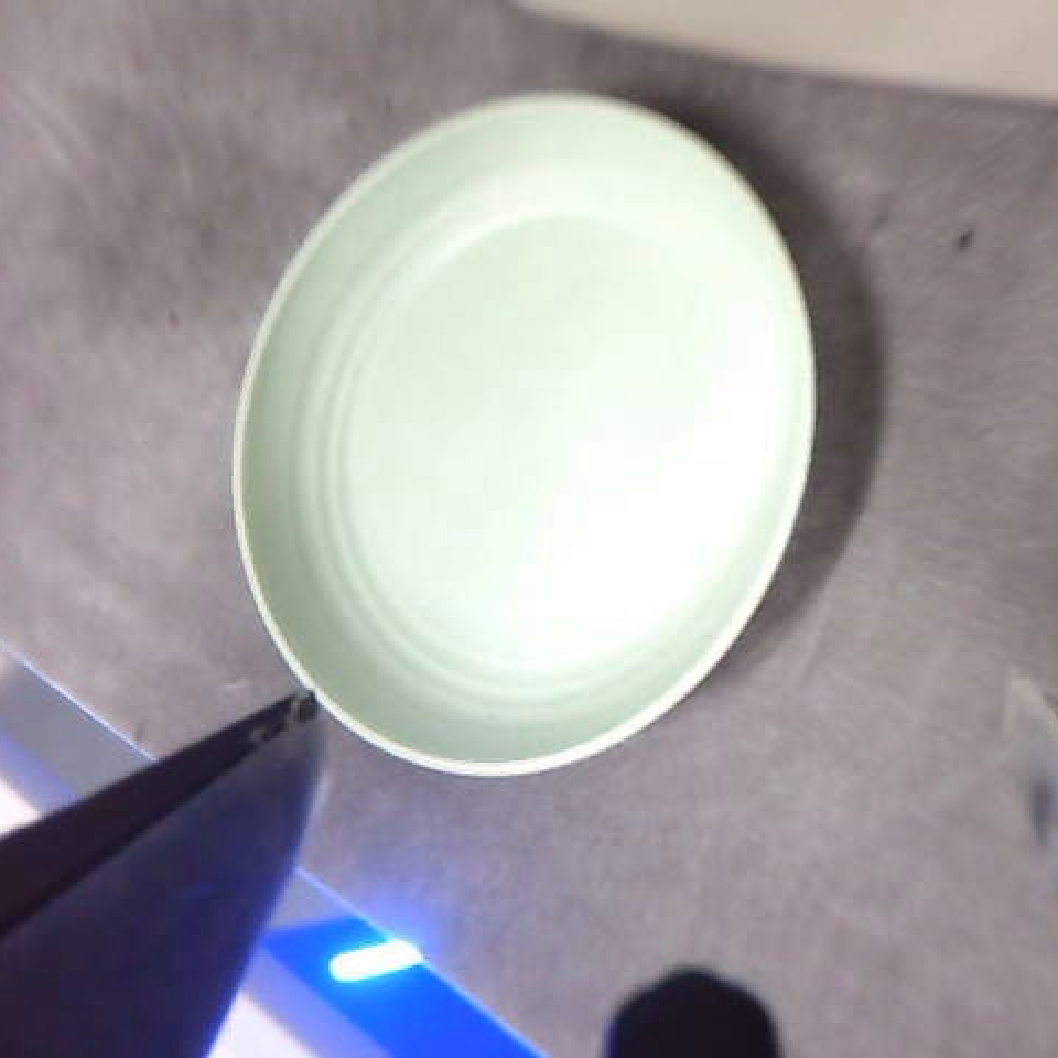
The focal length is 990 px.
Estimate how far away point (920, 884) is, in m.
0.251
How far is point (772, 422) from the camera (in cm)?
26.8
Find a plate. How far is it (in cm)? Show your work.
Location: (525, 430)
Edge pixels: (523, 98), (523, 772)
Apparent span = 772 − 98 = 674 px
Real span ≈ 19.9 cm
Distance from the camera = focal length × real span ÷ apparent span = 990 × 19.9 ÷ 674 = 29.2 cm
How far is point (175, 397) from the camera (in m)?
0.386
